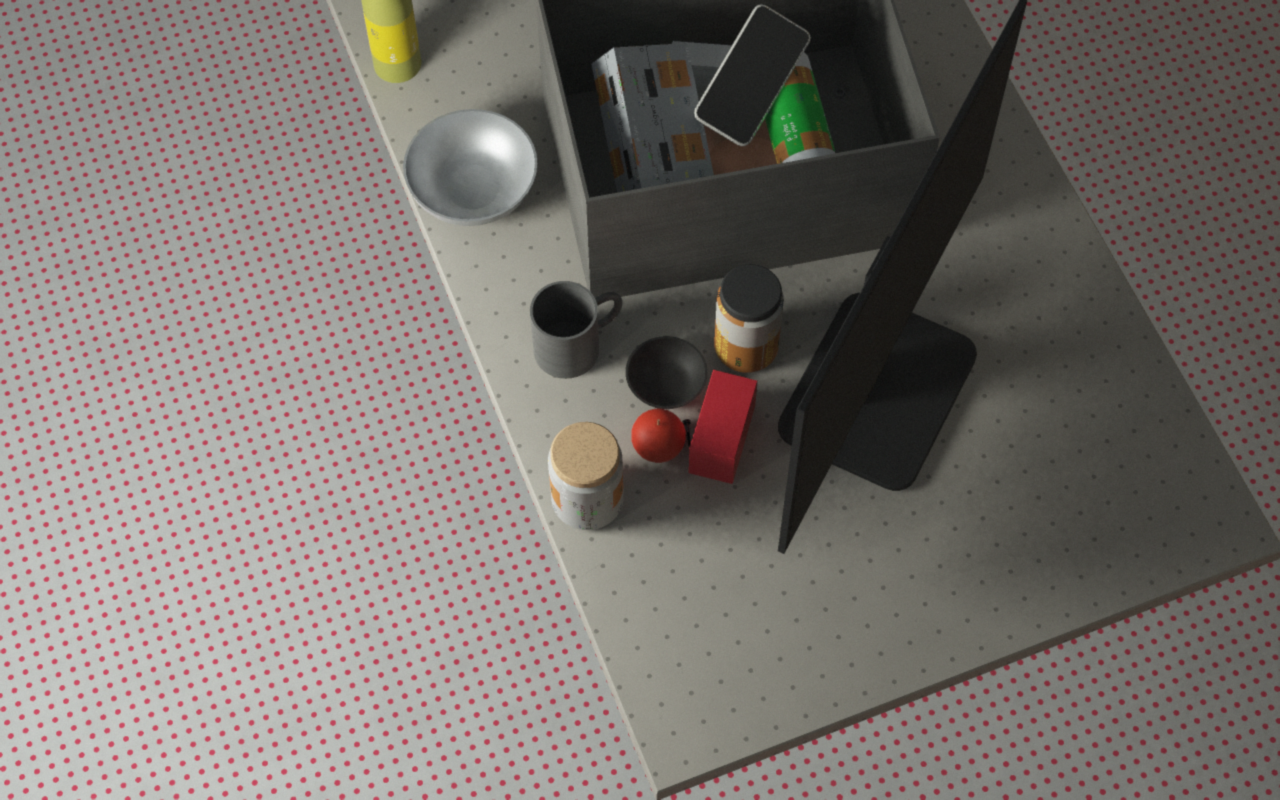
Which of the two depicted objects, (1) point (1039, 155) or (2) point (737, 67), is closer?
(2) point (737, 67)

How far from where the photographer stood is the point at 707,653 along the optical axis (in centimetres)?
234.9

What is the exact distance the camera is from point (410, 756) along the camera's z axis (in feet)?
10.076

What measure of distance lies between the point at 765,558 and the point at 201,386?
1.266 m

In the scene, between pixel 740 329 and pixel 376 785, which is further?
pixel 376 785

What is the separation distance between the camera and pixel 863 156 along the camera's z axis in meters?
2.395

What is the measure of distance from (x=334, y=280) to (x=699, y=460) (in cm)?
118.9

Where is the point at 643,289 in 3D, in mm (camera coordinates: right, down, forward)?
(4, -131, 2552)

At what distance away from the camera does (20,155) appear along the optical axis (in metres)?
3.545

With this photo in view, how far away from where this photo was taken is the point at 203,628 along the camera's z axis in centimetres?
316.2

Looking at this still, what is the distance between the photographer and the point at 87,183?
3519 mm

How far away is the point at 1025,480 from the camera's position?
244.4 cm

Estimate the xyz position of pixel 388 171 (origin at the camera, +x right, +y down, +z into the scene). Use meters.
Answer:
(-0.411, -0.373, 3.528)

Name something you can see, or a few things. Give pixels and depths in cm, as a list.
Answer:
- bowl [666,372]: 250.4 cm
- jar [748,318]: 239.6 cm

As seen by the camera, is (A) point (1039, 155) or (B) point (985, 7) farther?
(B) point (985, 7)

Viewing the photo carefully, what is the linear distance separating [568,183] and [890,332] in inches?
17.72

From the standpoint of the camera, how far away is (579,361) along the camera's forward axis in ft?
8.125

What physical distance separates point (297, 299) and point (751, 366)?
1152 mm
